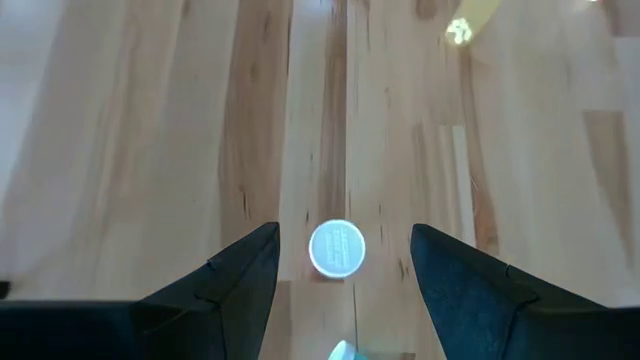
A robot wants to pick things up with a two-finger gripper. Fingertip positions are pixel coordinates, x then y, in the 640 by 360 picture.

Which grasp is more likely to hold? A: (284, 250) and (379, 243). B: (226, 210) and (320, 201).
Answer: A

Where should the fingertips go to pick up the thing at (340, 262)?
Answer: [[304, 219], [362, 286]]

